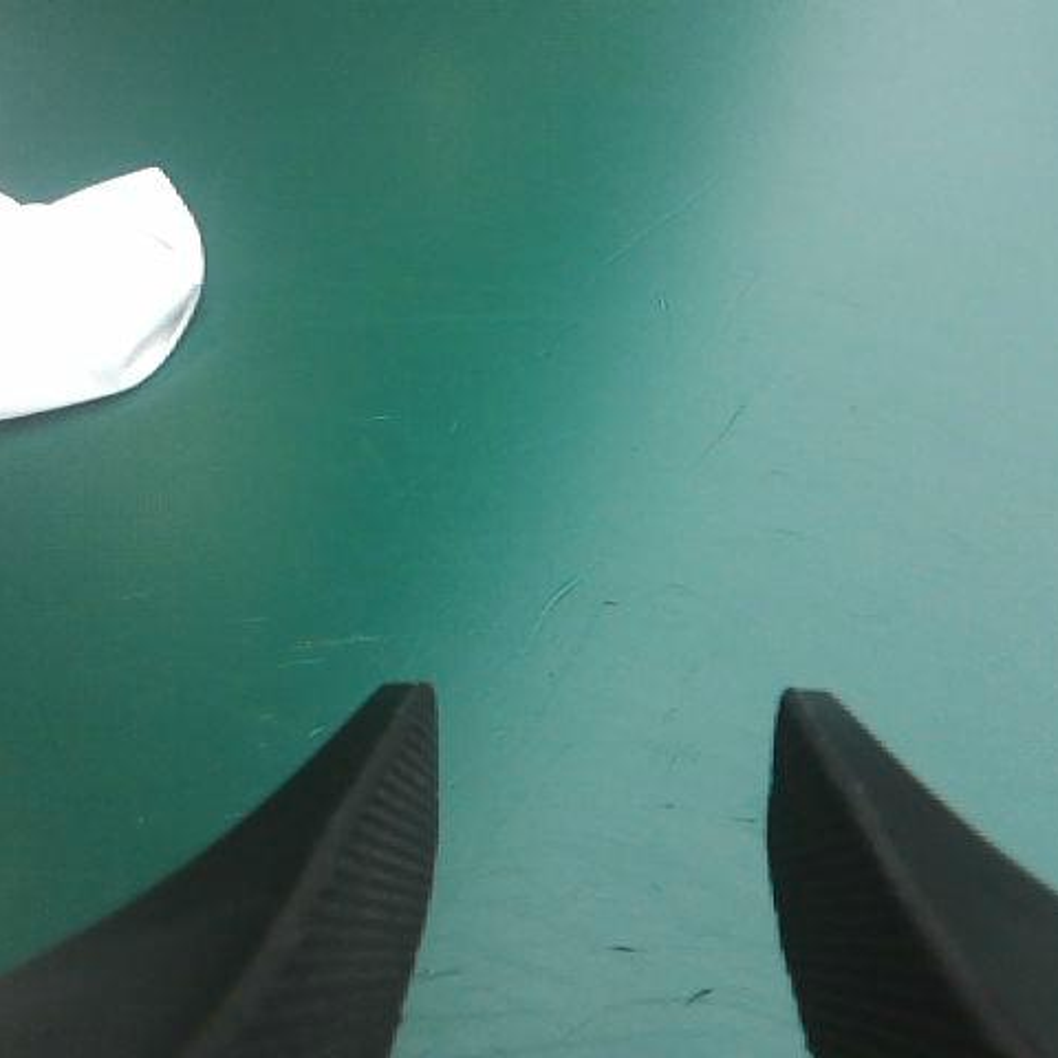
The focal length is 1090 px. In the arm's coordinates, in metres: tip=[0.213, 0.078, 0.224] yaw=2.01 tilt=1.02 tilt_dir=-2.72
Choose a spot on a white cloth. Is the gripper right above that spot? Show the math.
White cloth: pixel (29, 309)
Going straight down, the gripper lands at: (572, 1032)
Gap right in the image ≈ -0.174 m
Gap up in the image ≈ 0.198 m
Image right, in the arm's axes = (cos(yaw), sin(yaw)) = (cos(2.01), sin(2.01)) = (-0.425, 0.905)
Image up, in the arm's axes = (-sin(yaw), cos(yaw)) = (-0.905, -0.425)
Move = gap right × image right + gap up × image up = -0.174 × (-0.425, 0.905) + 0.198 × (-0.905, -0.425) = (-0.105, -0.242) m
Target = tip + move = (0.213, 0.078) + (-0.105, -0.242) = (0.108, -0.164) m
Distance to move = √((-0.105)² + (-0.242)²) = 0.264 m
Lined up (within 0.02 m)? 0.264 ≥ 0.02, so no
